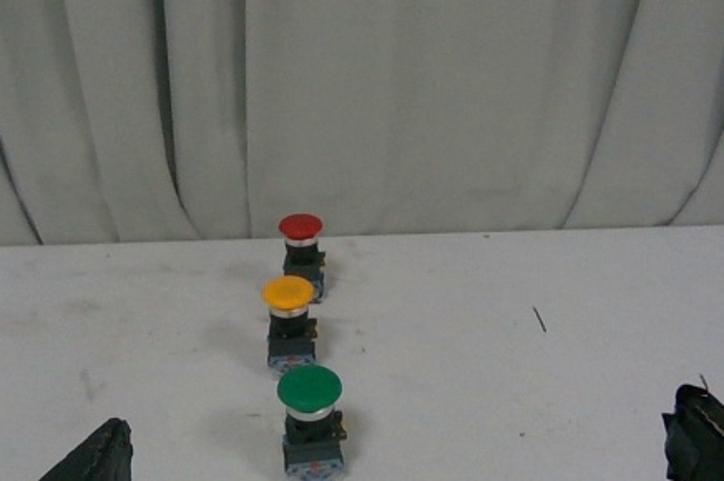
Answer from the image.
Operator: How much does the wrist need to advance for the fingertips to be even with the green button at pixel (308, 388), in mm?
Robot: ~230 mm
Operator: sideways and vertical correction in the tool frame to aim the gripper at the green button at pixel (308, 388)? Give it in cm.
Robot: left 1.7 cm, then down 18.6 cm
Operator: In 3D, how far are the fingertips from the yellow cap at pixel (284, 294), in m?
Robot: ~0.384 m
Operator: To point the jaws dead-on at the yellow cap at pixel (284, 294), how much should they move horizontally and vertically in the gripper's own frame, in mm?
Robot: left 36 mm, then down 185 mm
